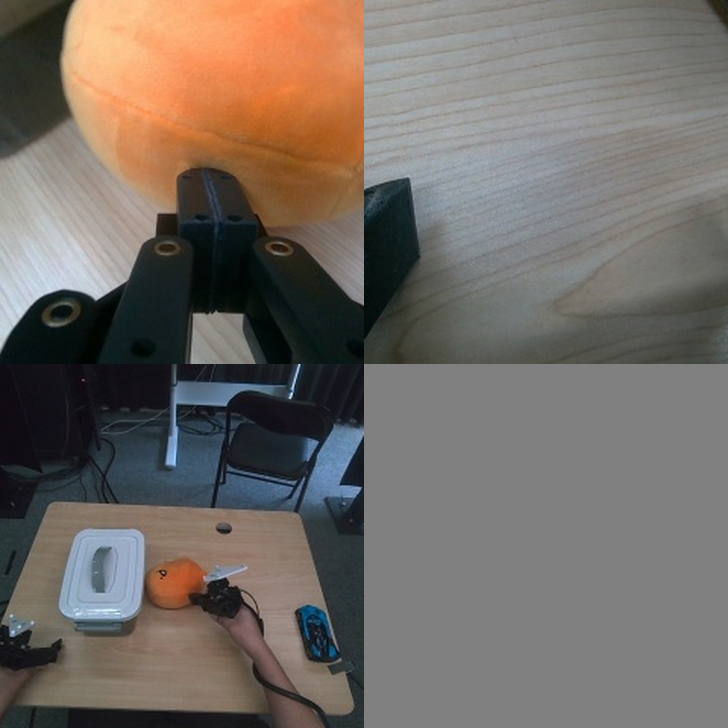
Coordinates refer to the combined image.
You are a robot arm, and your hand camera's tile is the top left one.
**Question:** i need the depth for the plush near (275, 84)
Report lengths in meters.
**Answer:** I'd estimate 0.116 m.

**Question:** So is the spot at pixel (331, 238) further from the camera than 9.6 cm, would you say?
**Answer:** yes

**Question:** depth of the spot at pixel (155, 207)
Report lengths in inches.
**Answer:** Looks like 7.0 in.

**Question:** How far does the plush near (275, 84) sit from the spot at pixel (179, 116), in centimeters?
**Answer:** Close to 3.6 cm.

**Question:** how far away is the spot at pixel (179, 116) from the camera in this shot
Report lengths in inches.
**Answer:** It's 4.4 in away.

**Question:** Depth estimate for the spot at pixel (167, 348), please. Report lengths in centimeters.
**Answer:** 4.8 cm from the camera.

